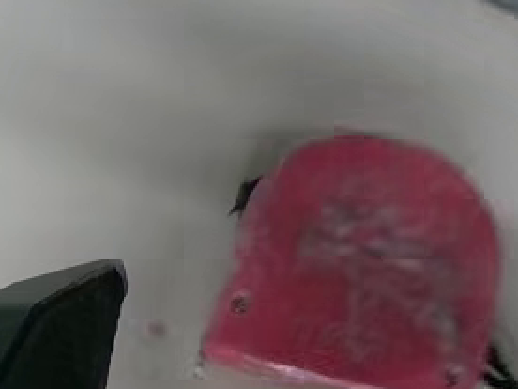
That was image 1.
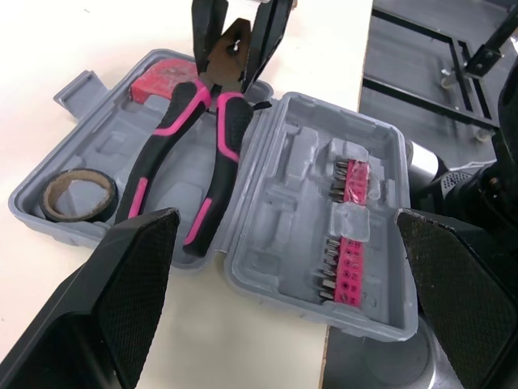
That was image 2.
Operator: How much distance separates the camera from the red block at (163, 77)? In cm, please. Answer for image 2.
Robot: About 27.0 centimeters from the camera.
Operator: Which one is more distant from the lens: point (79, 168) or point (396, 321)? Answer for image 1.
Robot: That's point (79, 168).
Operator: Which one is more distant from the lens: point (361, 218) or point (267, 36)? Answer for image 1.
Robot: Probably point (267, 36).
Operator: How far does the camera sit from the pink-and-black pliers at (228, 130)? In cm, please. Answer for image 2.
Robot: 18.5 centimeters or so.
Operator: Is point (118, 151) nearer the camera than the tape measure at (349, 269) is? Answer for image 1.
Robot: no
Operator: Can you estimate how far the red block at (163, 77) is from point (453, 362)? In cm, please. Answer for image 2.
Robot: About 27.3 centimeters, straight-line.
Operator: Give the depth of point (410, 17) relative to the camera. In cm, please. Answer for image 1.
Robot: Around 18.7 centimeters.
